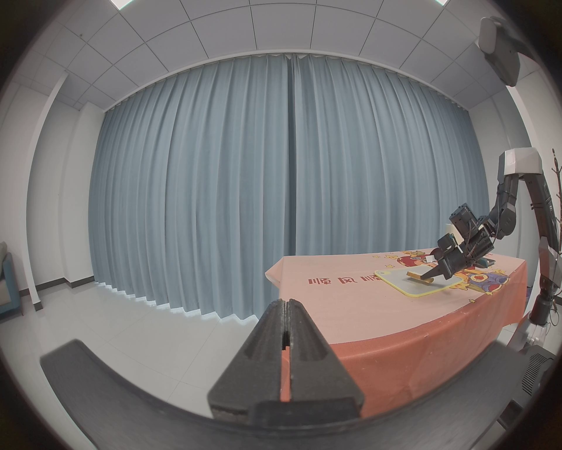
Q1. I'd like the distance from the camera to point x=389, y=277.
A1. 0.396 m

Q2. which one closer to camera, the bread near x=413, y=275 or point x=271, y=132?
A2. the bread near x=413, y=275

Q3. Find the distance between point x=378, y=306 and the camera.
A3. 0.265 m

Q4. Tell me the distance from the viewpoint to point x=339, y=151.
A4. 1.185 m

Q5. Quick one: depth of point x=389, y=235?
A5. 1.187 m

